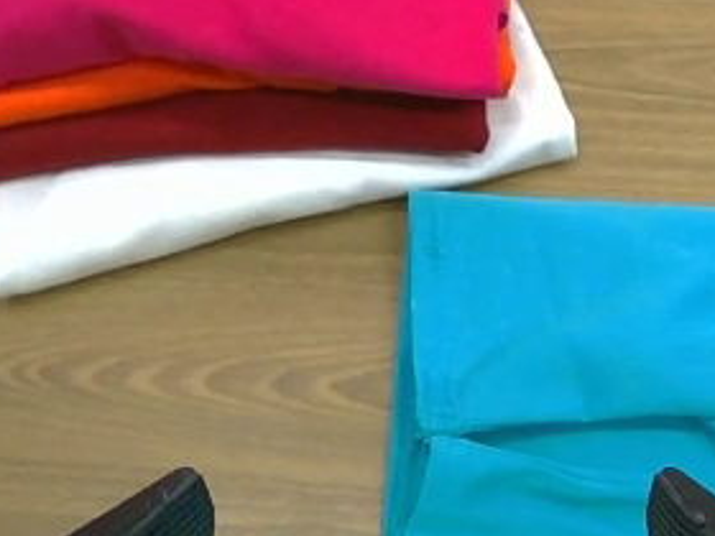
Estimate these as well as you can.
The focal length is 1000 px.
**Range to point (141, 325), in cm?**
Estimated at 41.6cm.

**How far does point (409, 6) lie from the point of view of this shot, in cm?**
Approximately 38.2cm.

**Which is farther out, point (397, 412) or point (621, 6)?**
I'd go with point (621, 6).

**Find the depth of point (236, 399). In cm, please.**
About 39.7cm from the camera.

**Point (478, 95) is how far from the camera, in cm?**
Depth: 38.2cm.

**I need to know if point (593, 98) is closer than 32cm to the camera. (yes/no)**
no

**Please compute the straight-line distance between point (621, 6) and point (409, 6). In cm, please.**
I'd say 15.2cm.

